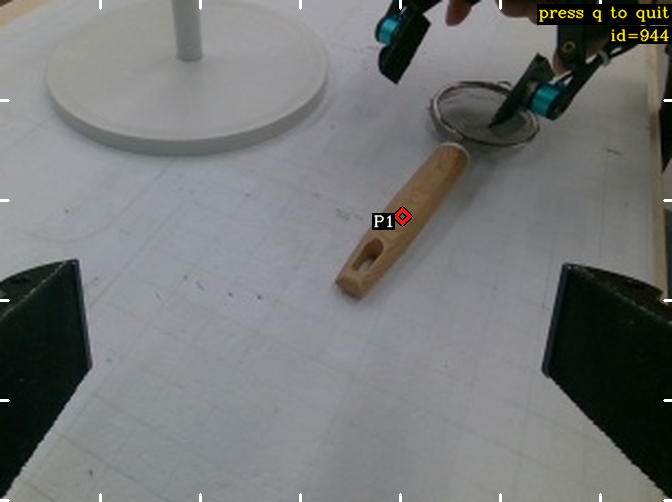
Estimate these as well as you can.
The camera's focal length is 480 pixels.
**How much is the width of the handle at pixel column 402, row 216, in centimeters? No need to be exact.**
2 centimetres.

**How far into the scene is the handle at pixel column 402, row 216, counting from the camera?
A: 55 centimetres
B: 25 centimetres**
B: 25 centimetres

